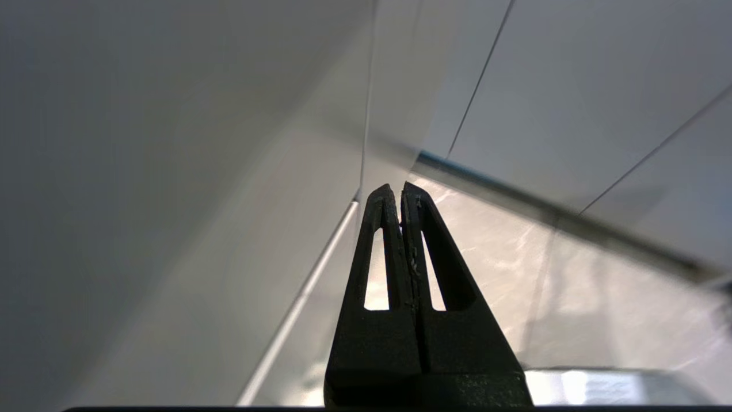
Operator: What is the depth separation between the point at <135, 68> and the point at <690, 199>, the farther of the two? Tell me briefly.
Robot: 0.593 metres.
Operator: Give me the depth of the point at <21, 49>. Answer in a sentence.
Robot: The camera is 0.074 metres from the point at <21, 49>.
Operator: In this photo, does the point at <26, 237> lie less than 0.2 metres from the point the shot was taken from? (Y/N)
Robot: Y.
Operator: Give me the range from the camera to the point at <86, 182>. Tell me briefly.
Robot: 0.099 metres.
